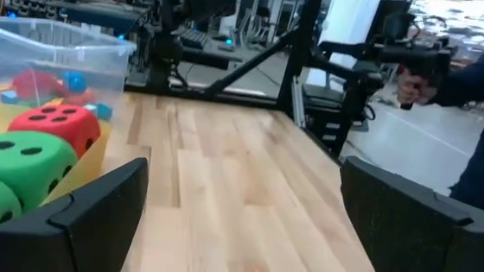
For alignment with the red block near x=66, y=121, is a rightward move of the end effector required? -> No
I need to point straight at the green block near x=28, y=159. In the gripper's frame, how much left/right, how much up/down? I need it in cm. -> 18.0 left; 6.3 down
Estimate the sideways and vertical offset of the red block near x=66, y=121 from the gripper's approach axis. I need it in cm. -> 18.4 left; 5.5 down
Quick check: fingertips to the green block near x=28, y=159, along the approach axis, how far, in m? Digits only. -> 0.124
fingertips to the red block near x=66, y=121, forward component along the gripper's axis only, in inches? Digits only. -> 7.9
